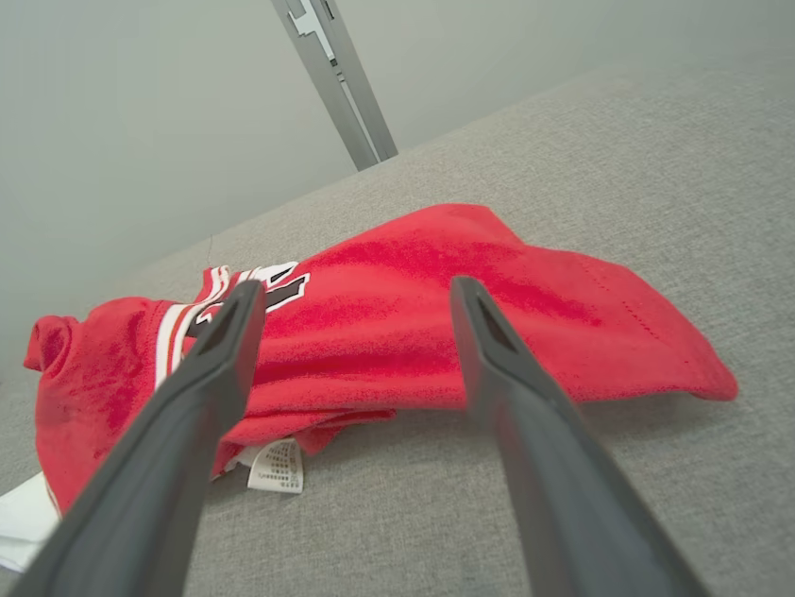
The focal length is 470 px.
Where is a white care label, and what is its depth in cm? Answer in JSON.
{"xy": [276, 475], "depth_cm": 21.0}
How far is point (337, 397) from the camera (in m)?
0.187
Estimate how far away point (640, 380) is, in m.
0.151
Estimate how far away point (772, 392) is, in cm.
15.9
